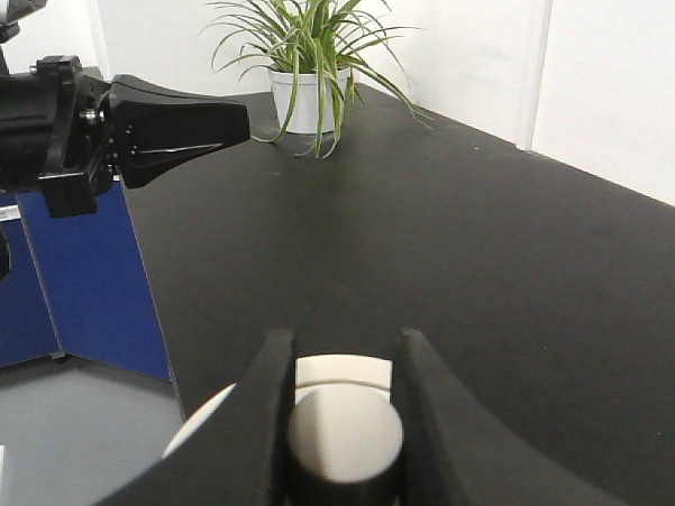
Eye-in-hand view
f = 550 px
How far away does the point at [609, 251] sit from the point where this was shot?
0.714 m or so.

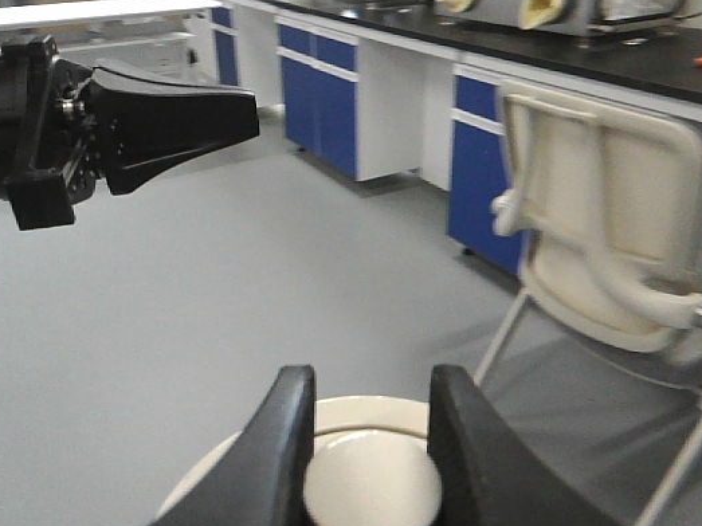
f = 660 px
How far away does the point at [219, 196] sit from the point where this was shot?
2.958 m or so.

